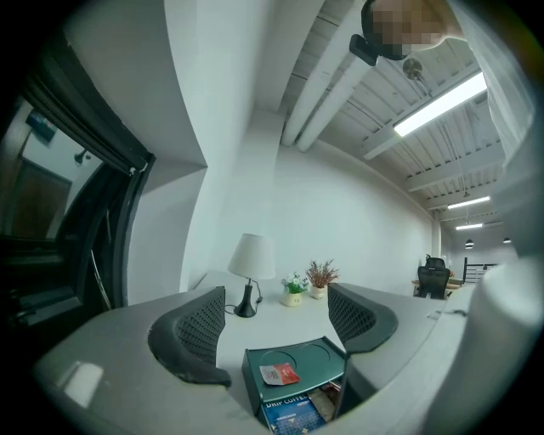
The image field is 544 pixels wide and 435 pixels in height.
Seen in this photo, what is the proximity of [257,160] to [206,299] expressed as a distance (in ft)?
4.31

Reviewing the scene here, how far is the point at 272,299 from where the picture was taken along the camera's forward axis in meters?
0.68

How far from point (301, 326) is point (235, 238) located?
0.81 metres

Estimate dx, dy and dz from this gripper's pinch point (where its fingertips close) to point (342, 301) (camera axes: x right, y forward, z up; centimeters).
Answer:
(3.5, -4.2, 0.1)

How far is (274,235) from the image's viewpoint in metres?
1.37

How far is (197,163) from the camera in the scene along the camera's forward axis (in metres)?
0.47

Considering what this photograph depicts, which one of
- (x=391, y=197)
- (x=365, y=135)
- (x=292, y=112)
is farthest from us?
(x=391, y=197)

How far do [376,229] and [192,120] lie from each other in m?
2.47

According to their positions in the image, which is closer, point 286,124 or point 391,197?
point 286,124

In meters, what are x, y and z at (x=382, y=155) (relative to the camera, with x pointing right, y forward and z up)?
(2.056, 1.870, 1.234)

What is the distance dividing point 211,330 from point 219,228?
105.7cm

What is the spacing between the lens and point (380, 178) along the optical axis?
2007 mm

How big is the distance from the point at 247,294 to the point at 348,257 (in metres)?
1.57

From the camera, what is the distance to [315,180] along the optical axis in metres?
1.60

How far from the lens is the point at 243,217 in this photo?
3.614ft

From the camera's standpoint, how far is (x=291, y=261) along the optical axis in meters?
1.39

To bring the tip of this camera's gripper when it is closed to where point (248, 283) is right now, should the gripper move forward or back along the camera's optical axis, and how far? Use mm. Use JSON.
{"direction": "forward", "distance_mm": 408}

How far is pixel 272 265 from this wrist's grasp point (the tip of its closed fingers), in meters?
0.42

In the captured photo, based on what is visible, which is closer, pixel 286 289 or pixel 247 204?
pixel 286 289

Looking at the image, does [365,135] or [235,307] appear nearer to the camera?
[235,307]

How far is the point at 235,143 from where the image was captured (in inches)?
35.31

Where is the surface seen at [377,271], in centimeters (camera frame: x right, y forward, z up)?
(170.9, 171.6, -87.6)

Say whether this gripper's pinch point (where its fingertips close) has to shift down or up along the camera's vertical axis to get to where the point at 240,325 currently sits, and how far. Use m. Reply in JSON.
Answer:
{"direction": "down", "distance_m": 0.353}

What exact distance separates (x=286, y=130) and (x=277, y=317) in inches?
68.52

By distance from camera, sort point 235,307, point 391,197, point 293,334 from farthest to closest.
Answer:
point 391,197
point 235,307
point 293,334

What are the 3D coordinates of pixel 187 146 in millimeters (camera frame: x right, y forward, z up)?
(-305, 356, 252)

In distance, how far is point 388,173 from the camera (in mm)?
1999
